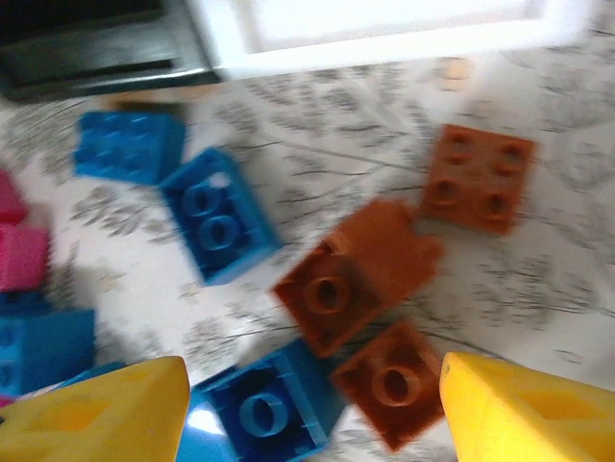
1. After trading the spots of the orange-brown lego at column 473, row 190 and the orange lego at column 372, row 262, which way would the orange lego at column 372, row 262 have moved in the picture, left or right?
Options: left | right
right
2. The gripper is over the orange-brown lego at column 473, row 190 and must go to the blue lego at column 227, row 231. Which way across the image should it move, right or left?
Options: right | left
left
3. To touch the orange lego at column 372, row 262 and then the blue lego at column 227, row 231, should the gripper travel to the left or right?
Options: right | left
left
